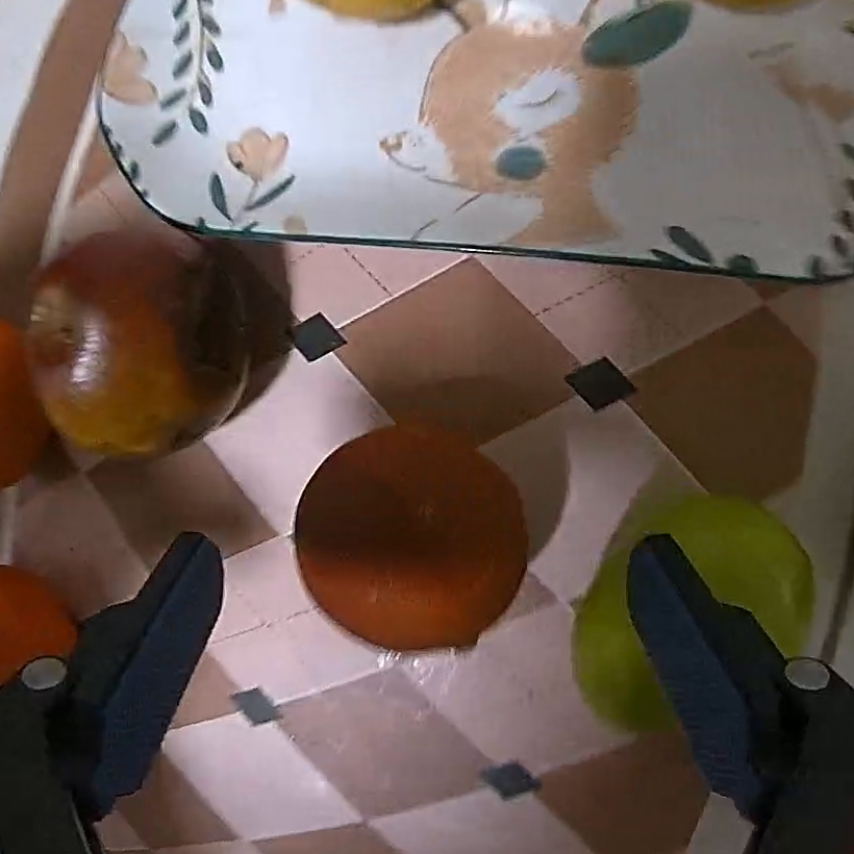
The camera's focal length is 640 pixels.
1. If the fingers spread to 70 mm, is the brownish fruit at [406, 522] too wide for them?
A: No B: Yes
A
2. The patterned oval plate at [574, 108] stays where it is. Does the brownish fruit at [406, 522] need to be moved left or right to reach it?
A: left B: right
B
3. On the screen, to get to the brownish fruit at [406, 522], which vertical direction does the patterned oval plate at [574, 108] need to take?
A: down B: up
A
